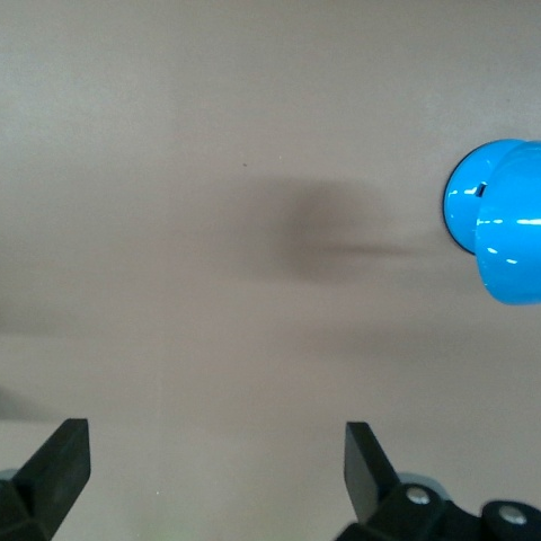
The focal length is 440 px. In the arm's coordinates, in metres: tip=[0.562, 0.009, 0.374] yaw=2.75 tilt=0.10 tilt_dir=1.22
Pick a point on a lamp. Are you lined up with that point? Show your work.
Lamp: pixel (525, 202)
Going straight down, the gripper lands at: (236, 255)
Offset right in the image ≈ 0.196 m
Offset up in the image ≈ 0.076 m
Image right, in the arm's axes = (cos(yaw), sin(yaw)) = (cos(2.75), sin(2.75)) = (-0.924, 0.382)
Image up, in the arm's axes = (-sin(yaw), cos(yaw)) = (-0.382, -0.924)
Move = offset right × image right + offset up × image up = 0.196 × (-0.924, 0.382) + 0.076 × (-0.382, -0.924) = (-0.210, 0.005) m
New position = tip + move = (0.562, 0.009) + (-0.210, 0.005) = (0.352, 0.014) m
Length of the move = √((-0.210)² + 0.005²) = 0.210 m
Lined up (within 0.02 m)? 0.210 ≥ 0.02, so no
